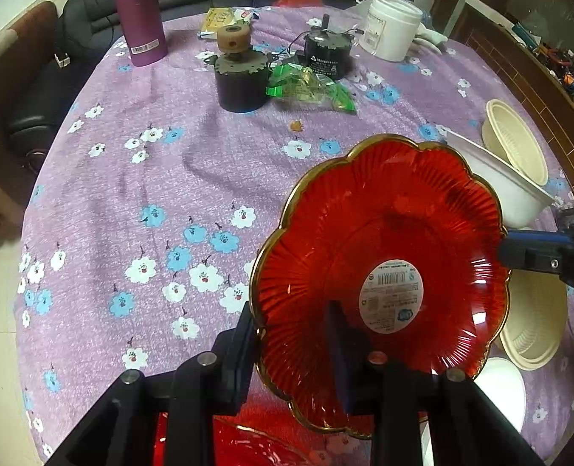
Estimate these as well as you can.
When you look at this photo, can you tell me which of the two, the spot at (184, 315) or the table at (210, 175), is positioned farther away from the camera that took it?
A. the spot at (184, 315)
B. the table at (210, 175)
B.

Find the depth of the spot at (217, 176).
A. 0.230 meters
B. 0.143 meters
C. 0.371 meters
A.

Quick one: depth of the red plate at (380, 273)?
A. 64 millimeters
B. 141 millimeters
B.

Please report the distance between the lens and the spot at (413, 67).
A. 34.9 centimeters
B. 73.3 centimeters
A.

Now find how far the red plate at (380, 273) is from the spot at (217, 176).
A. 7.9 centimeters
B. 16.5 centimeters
B.

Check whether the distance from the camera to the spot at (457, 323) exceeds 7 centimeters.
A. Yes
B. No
A.

